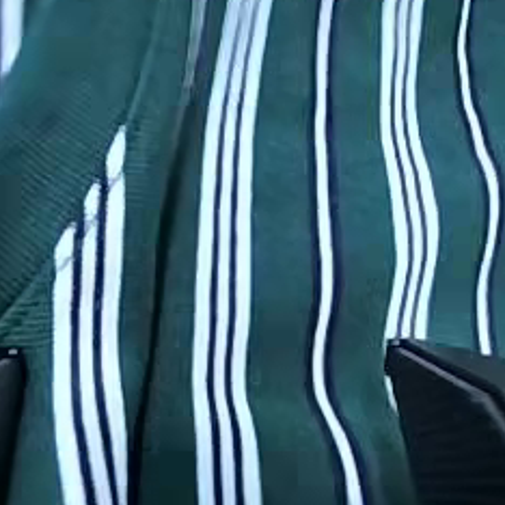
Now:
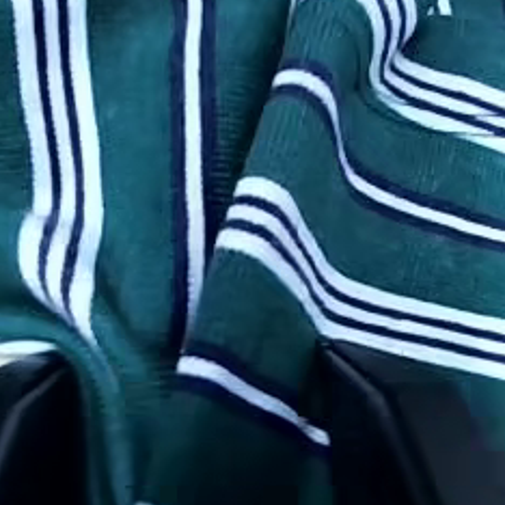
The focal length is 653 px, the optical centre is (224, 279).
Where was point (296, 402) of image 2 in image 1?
moved
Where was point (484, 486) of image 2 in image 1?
on the gripper
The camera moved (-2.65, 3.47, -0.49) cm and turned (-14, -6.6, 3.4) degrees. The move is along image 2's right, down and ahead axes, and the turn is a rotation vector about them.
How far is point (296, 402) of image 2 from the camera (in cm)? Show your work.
In image 1: it moved, so can't triangulate
Depth ≈ 8.9 cm
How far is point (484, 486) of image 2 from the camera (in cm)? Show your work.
In image 1: it moves with the camera, so can't triangulate
Depth ≈ 6.2 cm
